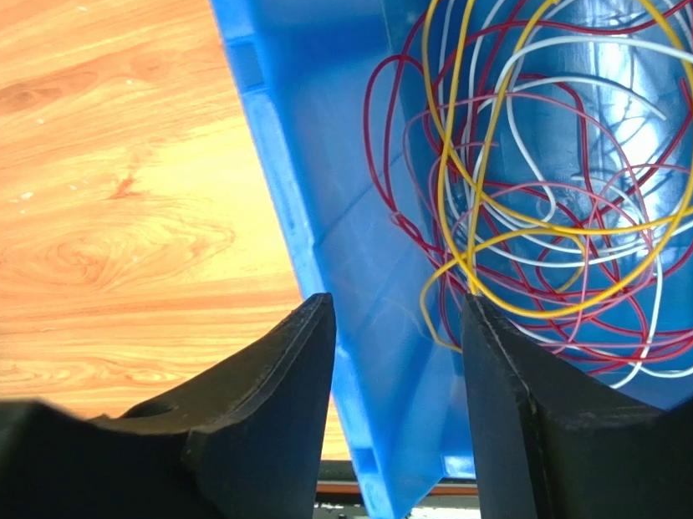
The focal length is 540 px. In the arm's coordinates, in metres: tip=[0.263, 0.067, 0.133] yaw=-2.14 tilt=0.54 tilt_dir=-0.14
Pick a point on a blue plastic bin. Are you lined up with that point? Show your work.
Blue plastic bin: at (317, 2)
Going straight down, the gripper lands at: (456, 189)
Offset right in the picture ≈ -0.033 m
Offset up in the picture ≈ 0.078 m
Picture right, in the arm's axes = (cos(yaw), sin(yaw)) = (cos(-2.14), sin(-2.14)) = (-0.539, -0.842)
Picture up, in the arm's axes = (-sin(yaw), cos(yaw)) = (0.842, -0.539)
Move = offset right · picture right + offset up · picture up = -0.033 · (-0.539, -0.842) + 0.078 · (0.842, -0.539) = (0.083, -0.014) m
New position = tip + move = (0.263, 0.067) + (0.083, -0.014) = (0.346, 0.053) m
Length of the move = √(0.083² + (-0.014)²) = 0.084 m
Lined up (within 0.02 m)? 0.084 ≥ 0.02, so no
